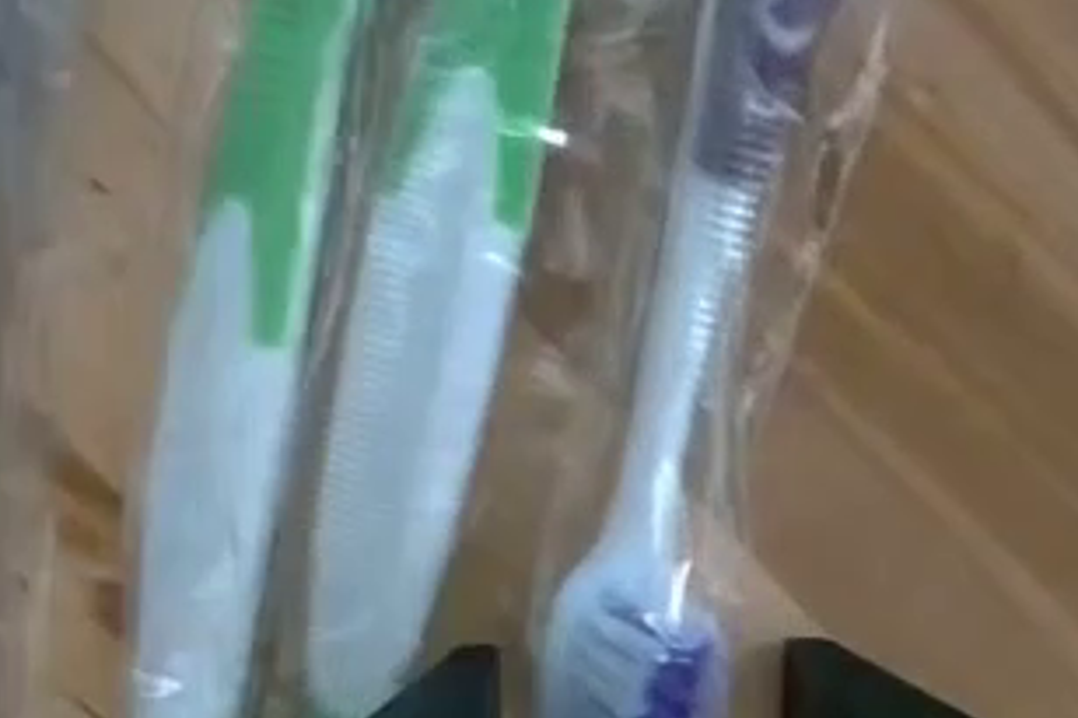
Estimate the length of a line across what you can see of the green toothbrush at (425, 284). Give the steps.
Physical size ~ 1.3 cm
Endpoints: (360, 271), (511, 303)
Size in the image = sqrt((511 - 360)**2 + (303 - 271)**2) = 154 px
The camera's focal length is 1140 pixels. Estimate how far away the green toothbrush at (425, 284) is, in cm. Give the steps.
Depth = focal length * physical size / size in the image = 1140 * 1.3 / 154 = 9.6 cm
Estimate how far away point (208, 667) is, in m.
0.108
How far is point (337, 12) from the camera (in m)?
0.092
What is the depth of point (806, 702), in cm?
9.6
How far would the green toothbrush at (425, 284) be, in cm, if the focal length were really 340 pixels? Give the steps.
Depth = focal length * physical size / size in the image = 340 * 1.3 / 154 = 2.9 cm
